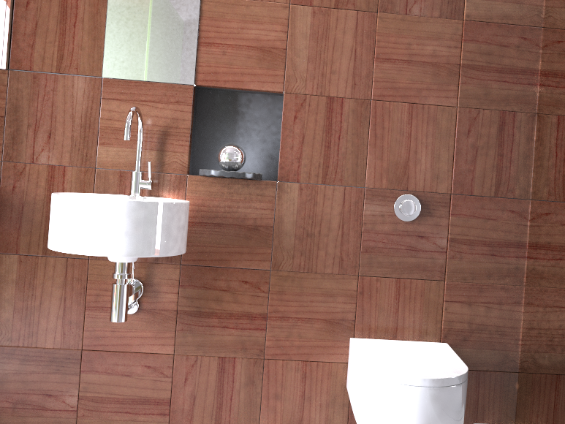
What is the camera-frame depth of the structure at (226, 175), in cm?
230.4
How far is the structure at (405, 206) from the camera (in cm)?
233.2
